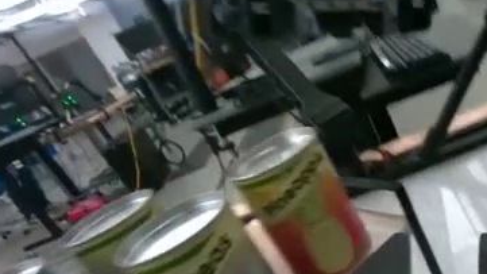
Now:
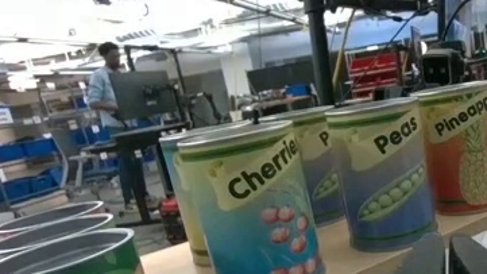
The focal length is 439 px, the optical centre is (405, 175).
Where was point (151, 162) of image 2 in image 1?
[37, 166]
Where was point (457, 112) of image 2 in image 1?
[283, 191]
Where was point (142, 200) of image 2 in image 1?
[44, 213]
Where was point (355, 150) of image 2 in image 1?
out of view
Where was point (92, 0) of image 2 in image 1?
out of view
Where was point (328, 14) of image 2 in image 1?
out of view
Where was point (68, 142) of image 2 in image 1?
out of view
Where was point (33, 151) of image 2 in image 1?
out of view
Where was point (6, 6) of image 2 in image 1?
out of view
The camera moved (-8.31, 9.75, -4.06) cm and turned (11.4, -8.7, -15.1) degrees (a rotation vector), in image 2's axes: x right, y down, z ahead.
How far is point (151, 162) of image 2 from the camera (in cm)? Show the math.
Same point in image 1: (37, 166)
Lens distortion: too large to triangulate
Depth by eye ~ 424.0 cm
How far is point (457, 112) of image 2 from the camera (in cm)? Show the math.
Same point in image 1: (283, 191)
Lens distortion: small
Corrected for the turn = (283, 191) rotated by (-11.4, 8.7, 15.1) degrees = (339, 254)
Disparity in y = 254 - 112 = 142 px
Pixels from centre = 254 - 175 = 79 px
Depth = (focal length * move down - pixels from centre * move ahead) / disparity = (439 * 9.75 - 79 * (-4.06)) / 142 = (4280.25 - (-320.74)) / 142 = 4600.99 / 142 = 32.4 cm
